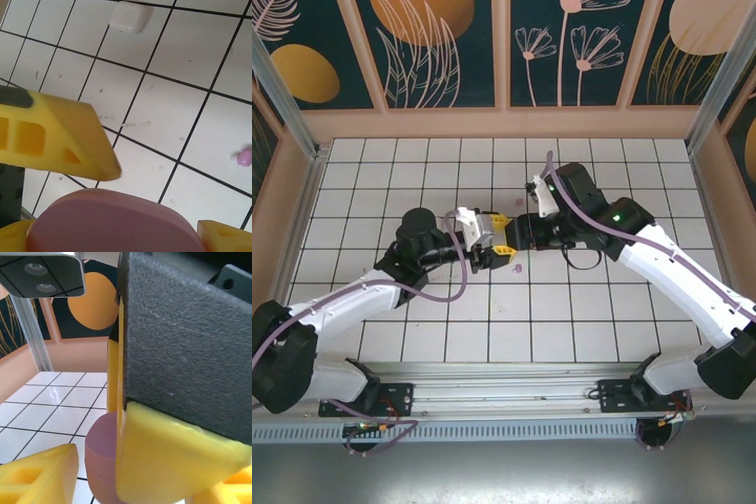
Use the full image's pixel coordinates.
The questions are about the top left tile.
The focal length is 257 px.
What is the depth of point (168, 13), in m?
0.37
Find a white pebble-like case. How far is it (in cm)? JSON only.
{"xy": [130, 17], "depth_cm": 38.9}
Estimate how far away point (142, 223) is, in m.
0.07
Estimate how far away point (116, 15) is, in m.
0.40
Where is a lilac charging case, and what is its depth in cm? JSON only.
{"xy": [119, 249], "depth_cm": 7.5}
